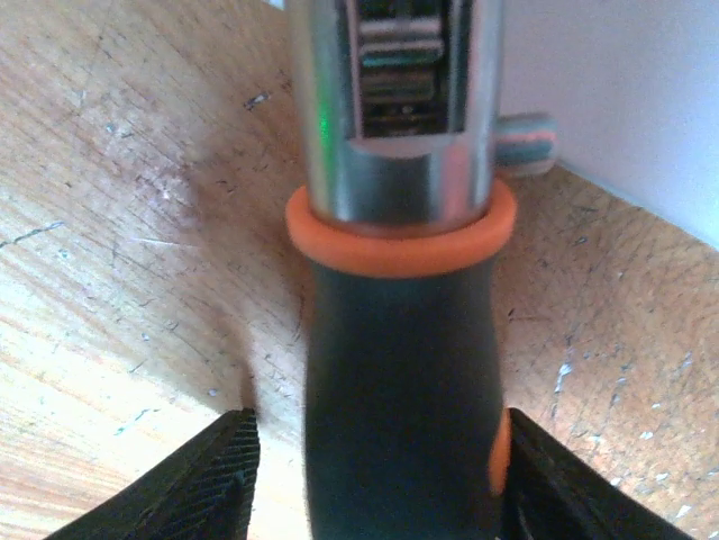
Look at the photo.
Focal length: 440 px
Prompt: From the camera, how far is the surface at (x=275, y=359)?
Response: It's 9.2 centimeters away.

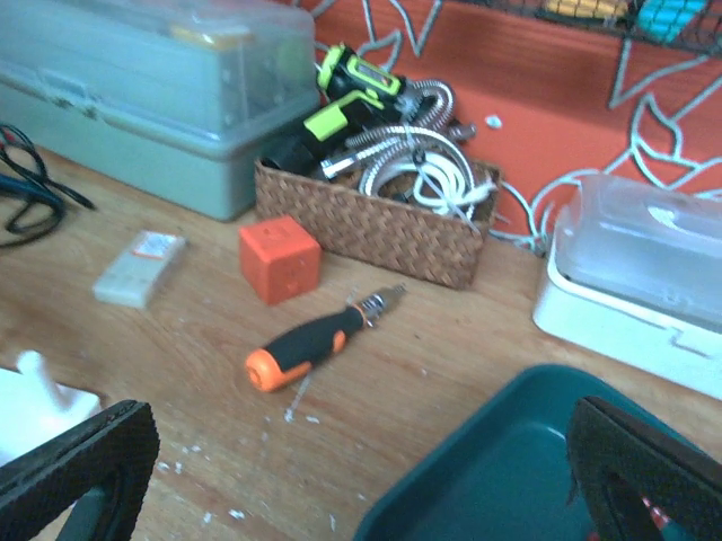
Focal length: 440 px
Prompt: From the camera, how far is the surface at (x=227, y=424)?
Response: It's 32.9 centimeters away.

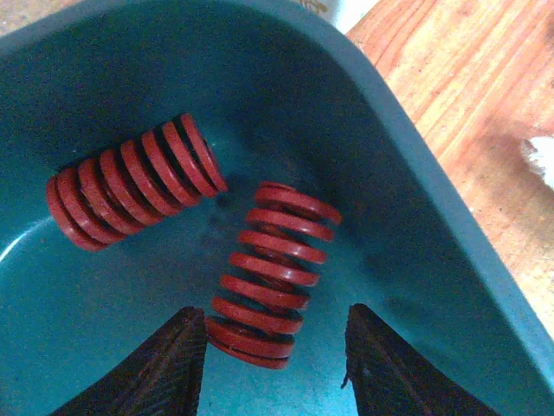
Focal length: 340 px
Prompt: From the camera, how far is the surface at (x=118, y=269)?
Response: It's 12.7 centimeters away.

